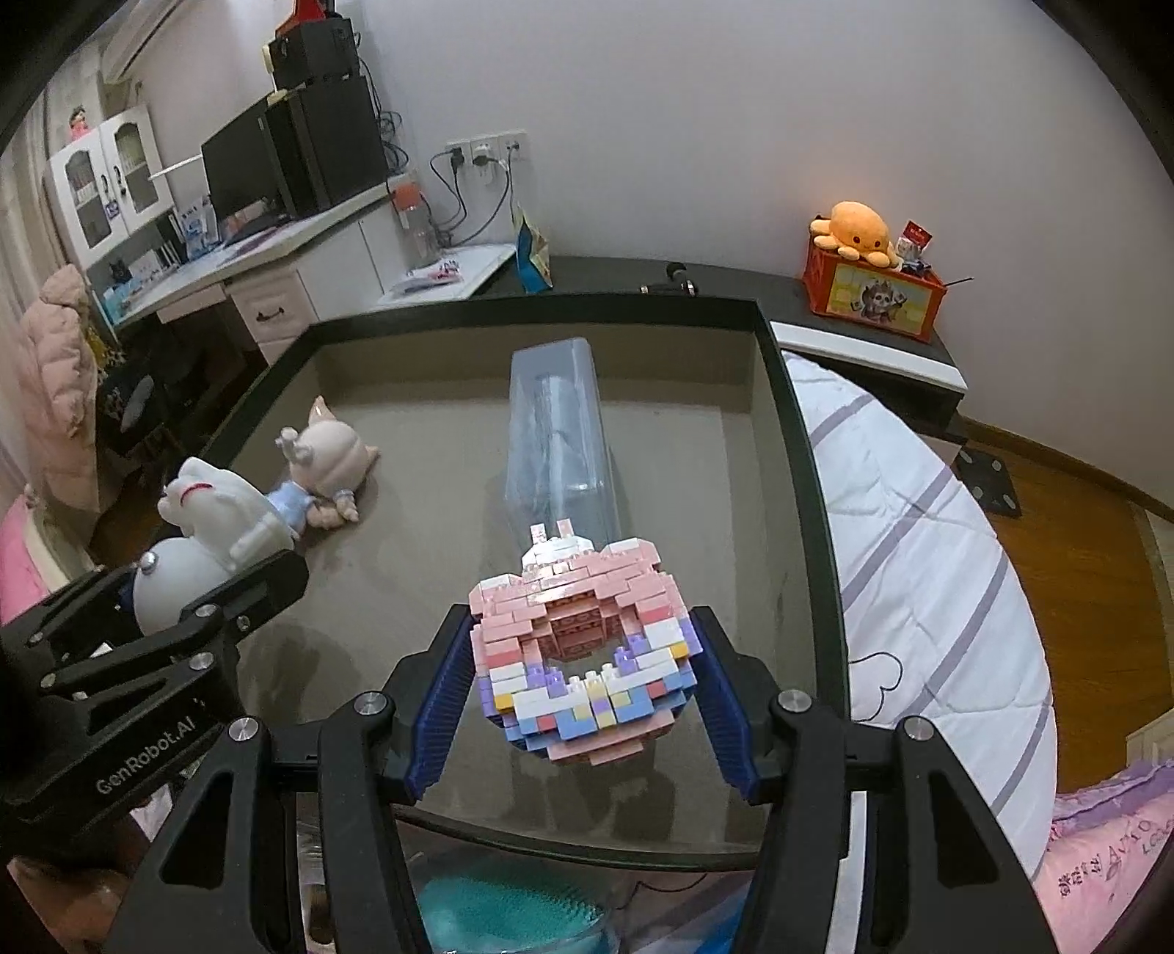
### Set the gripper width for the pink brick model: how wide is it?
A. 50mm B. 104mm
A. 50mm

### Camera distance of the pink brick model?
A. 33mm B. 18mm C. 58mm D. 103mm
D. 103mm

